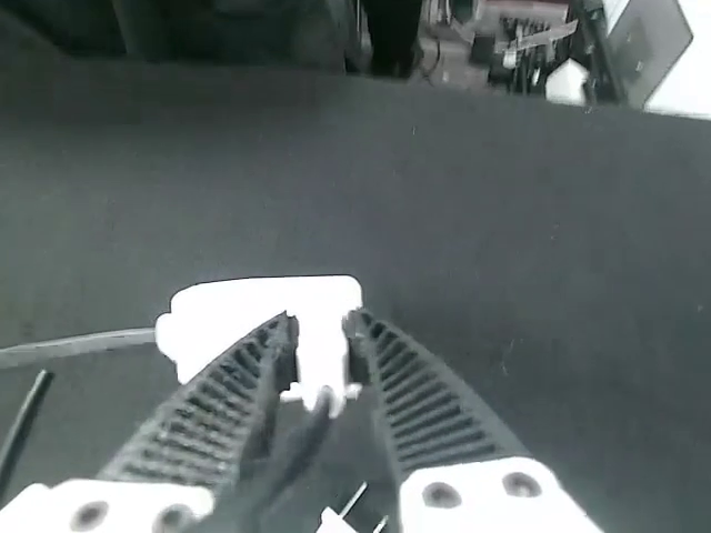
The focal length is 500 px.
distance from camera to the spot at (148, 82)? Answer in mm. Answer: 292 millimeters.
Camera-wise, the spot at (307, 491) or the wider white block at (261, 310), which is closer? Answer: The wider white block at (261, 310).
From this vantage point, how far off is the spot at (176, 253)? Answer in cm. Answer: 23.6 centimeters.
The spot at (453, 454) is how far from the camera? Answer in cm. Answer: 8.5 centimeters.
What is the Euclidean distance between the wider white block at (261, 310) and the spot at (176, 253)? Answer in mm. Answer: 113 millimeters.
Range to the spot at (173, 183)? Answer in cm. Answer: 25.6 centimeters.
